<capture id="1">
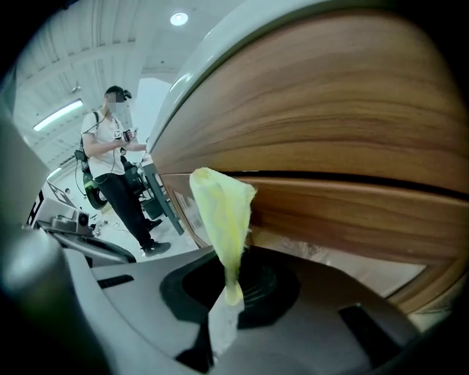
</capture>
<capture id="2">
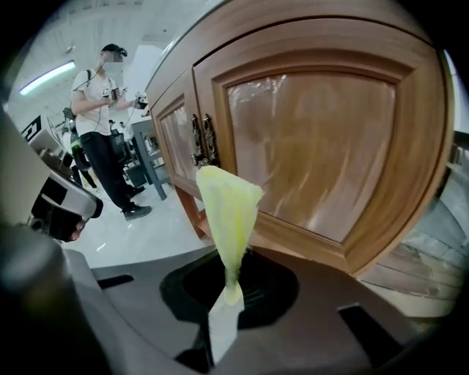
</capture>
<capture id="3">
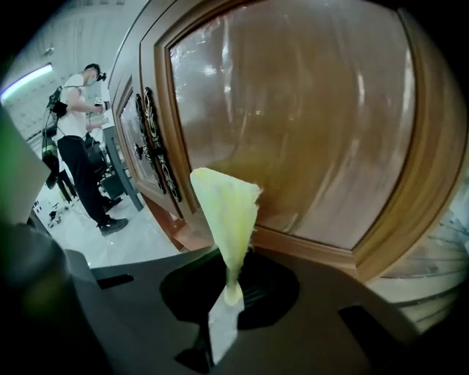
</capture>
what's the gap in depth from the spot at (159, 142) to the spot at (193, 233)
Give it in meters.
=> 0.357 m, approximately.
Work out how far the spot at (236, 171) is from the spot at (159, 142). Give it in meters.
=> Roughly 0.091 m.
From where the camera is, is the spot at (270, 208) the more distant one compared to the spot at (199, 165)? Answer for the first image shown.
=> No.
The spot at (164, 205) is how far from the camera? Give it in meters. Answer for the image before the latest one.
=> That's 0.935 m.
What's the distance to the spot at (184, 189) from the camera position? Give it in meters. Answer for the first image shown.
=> 0.197 m or so.
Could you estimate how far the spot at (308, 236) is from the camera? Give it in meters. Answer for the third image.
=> Close to 0.075 m.
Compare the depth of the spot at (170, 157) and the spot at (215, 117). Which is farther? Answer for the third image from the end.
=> The spot at (170, 157) is further.
